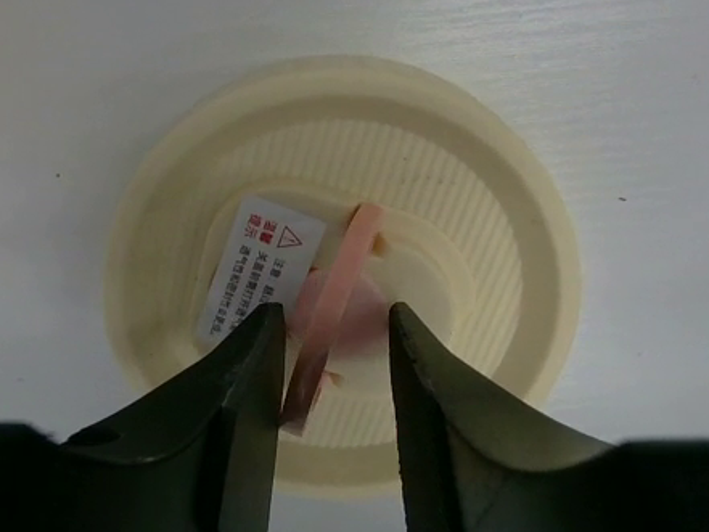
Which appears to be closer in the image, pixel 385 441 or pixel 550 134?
pixel 550 134

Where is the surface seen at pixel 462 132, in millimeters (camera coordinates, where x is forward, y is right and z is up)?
(139, 24, 30)

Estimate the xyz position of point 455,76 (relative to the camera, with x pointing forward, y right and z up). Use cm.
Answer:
(14.6, 2.4, 4.5)

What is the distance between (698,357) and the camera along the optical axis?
0.18m

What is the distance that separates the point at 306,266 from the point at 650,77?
0.09 metres

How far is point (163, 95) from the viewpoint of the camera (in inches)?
5.76

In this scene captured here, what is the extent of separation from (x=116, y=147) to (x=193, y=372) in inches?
2.97

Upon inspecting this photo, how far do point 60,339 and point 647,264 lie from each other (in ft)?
0.53

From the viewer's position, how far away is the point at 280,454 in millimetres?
177

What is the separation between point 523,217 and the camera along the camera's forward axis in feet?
0.49

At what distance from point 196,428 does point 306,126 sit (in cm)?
8.1

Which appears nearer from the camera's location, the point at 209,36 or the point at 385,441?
the point at 209,36

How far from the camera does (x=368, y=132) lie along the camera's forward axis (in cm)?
14.0

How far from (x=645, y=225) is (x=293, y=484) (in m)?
0.12

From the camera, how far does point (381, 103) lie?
0.14 meters

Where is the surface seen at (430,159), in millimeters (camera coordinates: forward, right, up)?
(143, 17, 24)

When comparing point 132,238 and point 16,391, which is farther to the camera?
point 16,391

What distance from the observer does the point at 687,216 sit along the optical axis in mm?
162

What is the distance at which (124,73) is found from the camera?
0.473ft

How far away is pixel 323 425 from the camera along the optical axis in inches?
6.88

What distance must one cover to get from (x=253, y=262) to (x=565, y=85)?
84 mm
